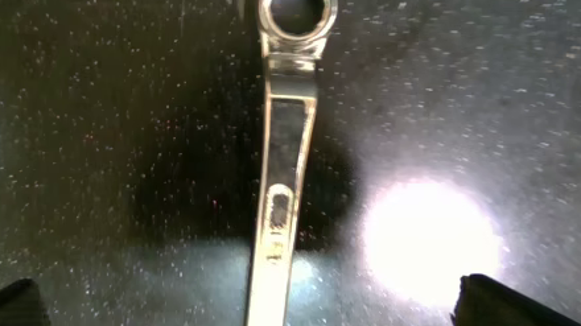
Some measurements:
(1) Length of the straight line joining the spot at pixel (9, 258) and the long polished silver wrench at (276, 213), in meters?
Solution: Around 0.091 meters, point to point.
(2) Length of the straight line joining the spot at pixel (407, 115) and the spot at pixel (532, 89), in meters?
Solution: Around 0.039 meters, point to point.
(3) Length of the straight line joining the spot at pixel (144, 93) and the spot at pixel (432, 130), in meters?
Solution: Around 0.090 meters, point to point.
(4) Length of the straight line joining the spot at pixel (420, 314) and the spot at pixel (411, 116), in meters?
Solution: Around 0.066 meters, point to point.
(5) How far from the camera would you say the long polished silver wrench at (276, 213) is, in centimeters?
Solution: The camera is 13.1 centimeters from the long polished silver wrench at (276, 213).
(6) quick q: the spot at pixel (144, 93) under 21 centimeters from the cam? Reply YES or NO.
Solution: YES
